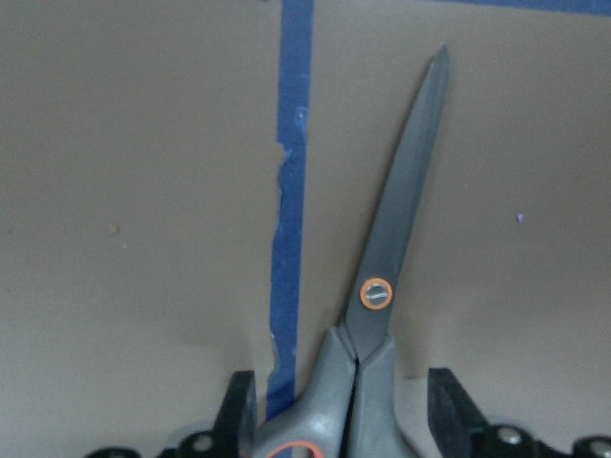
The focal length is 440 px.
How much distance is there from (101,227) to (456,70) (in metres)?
0.126

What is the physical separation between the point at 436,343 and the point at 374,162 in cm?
6.9

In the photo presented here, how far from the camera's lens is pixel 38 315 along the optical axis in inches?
5.73

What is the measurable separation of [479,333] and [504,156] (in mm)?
64

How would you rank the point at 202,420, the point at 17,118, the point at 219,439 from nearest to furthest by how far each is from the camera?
the point at 219,439 → the point at 17,118 → the point at 202,420

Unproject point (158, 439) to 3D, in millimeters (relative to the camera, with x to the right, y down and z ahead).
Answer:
(-52, 74, 156)

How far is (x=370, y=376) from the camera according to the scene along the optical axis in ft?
0.489

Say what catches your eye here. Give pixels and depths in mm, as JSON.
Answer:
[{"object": "scissors", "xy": [382, 316], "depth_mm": 147}]

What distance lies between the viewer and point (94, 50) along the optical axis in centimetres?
13.4

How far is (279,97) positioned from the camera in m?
0.141

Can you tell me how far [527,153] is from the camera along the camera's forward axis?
0.495 feet

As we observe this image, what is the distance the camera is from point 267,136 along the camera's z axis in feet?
0.469

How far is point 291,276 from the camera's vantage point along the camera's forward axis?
15.1 cm

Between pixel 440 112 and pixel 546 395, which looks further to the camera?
pixel 546 395

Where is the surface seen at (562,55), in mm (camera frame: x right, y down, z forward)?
(85, -58, 147)

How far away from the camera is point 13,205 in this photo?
5.49 inches

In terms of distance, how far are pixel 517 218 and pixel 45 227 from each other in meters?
0.157

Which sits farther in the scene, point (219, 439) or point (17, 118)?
point (17, 118)
